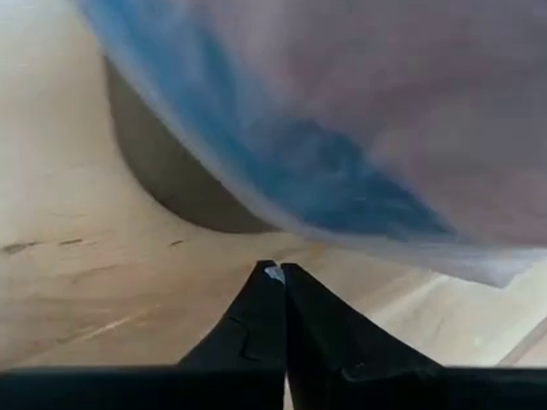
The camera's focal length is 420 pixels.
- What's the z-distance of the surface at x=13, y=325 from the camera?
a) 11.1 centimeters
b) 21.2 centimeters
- a
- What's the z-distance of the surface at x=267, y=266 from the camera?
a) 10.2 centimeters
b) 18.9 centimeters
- a
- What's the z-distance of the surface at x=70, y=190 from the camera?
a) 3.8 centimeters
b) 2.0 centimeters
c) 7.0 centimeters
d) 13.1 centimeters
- d
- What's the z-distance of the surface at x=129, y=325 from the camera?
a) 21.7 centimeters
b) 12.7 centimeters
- b
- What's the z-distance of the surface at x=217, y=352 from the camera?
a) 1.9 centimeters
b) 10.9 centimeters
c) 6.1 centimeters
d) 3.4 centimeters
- c
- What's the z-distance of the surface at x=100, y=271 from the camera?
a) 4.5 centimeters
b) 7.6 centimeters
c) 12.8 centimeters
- c
